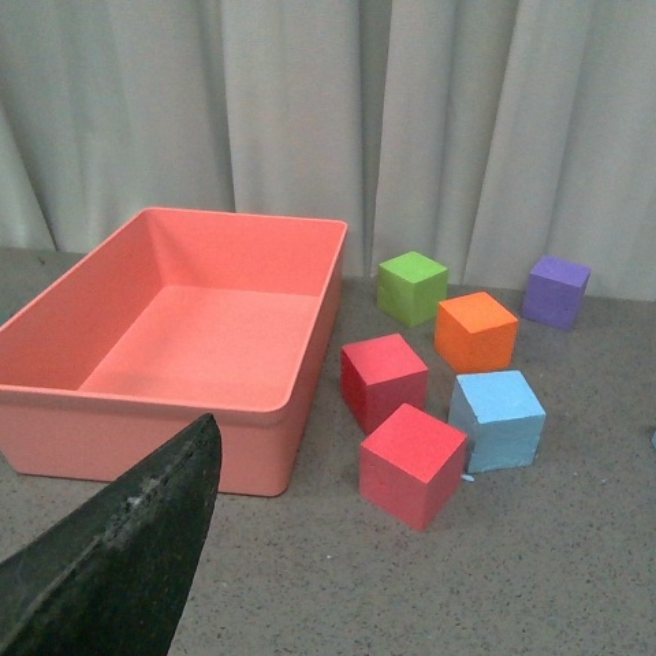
| forward reach from the jaw tips to the resting block at x=496, y=409 | 0.275m. |
| the resting block at x=496, y=409 left/right of gripper | Right. |
